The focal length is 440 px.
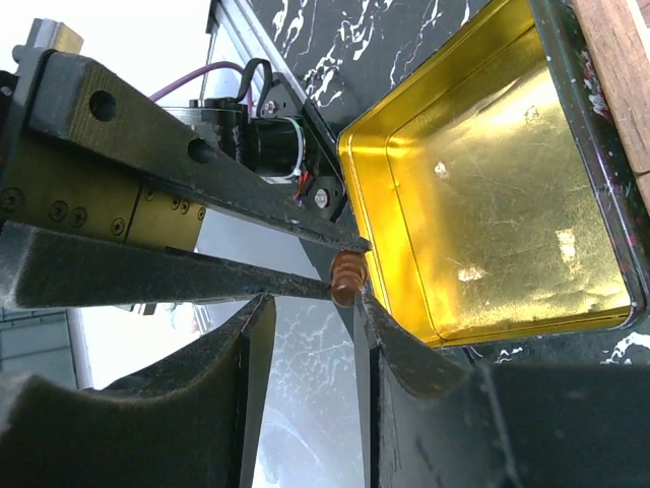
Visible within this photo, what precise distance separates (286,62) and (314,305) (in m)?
0.274

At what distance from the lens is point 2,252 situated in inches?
4.36

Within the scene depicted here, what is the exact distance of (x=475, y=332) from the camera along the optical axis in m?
0.305

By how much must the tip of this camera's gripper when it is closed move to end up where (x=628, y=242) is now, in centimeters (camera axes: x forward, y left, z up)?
(3.0, -13.1, 2.0)

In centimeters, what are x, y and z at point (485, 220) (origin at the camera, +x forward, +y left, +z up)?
(29.0, -10.7, 1.6)

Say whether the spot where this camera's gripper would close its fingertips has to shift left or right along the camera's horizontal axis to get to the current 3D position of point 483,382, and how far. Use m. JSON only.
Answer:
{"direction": "right", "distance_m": 0.018}

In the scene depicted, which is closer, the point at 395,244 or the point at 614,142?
the point at 614,142

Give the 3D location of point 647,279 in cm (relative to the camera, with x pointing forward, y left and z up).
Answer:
(17.7, -13.4, -1.5)

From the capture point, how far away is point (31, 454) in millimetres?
36

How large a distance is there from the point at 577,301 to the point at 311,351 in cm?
32.6

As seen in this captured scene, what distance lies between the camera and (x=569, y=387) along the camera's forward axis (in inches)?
1.30

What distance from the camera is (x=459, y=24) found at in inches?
11.73

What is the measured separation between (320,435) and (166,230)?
1.368ft

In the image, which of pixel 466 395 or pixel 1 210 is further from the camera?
pixel 1 210

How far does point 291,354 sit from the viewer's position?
0.556m

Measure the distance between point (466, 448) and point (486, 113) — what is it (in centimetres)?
27.5

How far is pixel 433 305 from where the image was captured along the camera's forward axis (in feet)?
1.101

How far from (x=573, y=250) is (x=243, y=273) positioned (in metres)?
0.189

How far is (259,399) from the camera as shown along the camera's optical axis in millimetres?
124

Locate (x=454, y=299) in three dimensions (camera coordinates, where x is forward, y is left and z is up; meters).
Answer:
(0.319, -0.095, -0.040)

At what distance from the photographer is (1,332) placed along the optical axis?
204.5cm

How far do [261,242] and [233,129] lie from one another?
0.227 m

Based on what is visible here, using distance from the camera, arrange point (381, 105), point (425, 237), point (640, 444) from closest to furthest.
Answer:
point (640, 444)
point (381, 105)
point (425, 237)

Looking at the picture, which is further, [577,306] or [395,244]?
[395,244]

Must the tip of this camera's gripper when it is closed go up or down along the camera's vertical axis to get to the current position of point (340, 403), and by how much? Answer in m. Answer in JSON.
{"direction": "down", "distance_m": 0.151}

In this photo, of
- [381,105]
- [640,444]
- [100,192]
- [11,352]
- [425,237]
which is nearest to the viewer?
[640,444]

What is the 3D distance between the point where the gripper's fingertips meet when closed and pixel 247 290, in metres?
0.025
